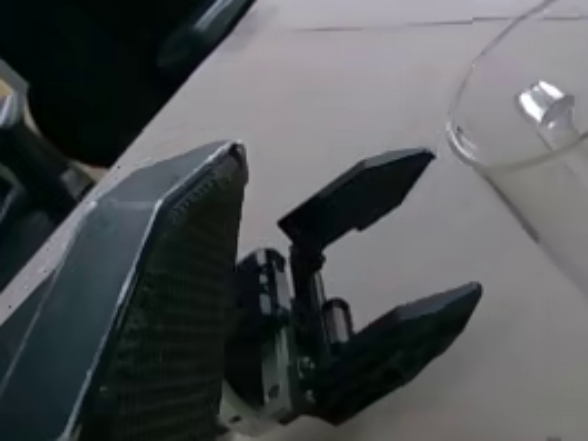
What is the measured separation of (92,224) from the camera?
0.265 feet

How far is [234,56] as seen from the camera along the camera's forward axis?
30.55 inches

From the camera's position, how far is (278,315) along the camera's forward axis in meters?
0.32

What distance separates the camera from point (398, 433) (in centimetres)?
34.1

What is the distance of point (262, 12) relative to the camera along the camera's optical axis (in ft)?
2.64

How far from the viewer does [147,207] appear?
80 millimetres

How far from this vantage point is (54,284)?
7.4 cm

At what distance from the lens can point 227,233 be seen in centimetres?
9.5

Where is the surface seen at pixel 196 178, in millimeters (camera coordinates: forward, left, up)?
(89, 10, 4)

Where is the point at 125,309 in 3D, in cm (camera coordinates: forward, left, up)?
(6.9, 1.2, -0.6)

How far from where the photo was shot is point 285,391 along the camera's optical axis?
0.32 m

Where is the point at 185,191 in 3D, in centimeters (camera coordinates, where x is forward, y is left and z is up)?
(8.5, 1.0, 0.3)

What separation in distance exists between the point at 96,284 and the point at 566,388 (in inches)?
10.02
